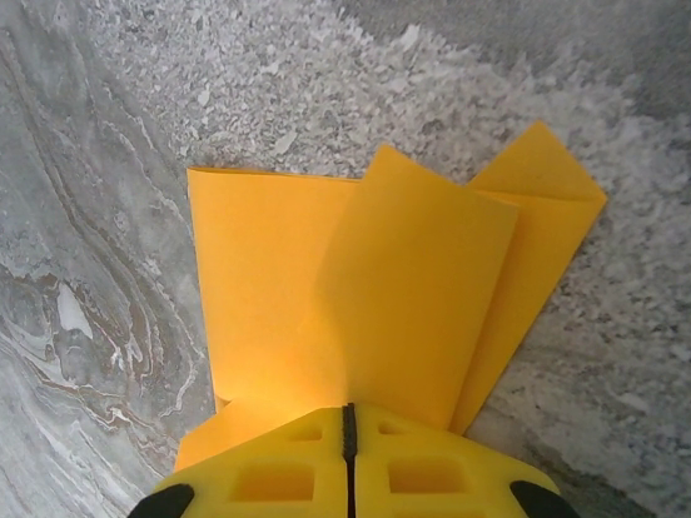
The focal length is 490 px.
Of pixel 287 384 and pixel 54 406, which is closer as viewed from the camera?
pixel 287 384

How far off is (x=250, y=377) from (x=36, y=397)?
147mm

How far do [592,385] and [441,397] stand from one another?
0.023 m

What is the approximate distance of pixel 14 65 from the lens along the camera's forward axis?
14.2 centimetres

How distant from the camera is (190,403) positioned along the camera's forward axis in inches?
5.18

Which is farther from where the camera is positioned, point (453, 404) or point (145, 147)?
point (145, 147)

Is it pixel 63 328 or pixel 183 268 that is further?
pixel 63 328

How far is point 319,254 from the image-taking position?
87mm

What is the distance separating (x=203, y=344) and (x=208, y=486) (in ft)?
0.195

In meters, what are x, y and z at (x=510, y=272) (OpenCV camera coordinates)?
(0.023, 0.002, 0.068)

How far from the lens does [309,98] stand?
82 mm

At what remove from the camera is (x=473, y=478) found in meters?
0.065

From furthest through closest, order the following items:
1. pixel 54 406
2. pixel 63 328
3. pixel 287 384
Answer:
1. pixel 54 406
2. pixel 63 328
3. pixel 287 384

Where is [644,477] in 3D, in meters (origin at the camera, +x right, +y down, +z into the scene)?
(0.040, 0.030, 0.066)

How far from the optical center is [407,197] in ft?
0.241

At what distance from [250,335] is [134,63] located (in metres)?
0.066

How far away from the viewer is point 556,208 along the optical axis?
2.47 inches

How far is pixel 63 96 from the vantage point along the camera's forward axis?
0.425 ft

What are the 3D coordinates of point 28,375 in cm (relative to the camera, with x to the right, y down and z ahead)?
(-13.3, 4.9, 20.4)

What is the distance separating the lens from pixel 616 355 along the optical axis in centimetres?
6.4

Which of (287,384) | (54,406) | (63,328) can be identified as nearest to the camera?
(287,384)

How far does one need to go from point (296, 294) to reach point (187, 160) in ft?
0.129

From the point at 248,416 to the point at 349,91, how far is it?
2.95 inches
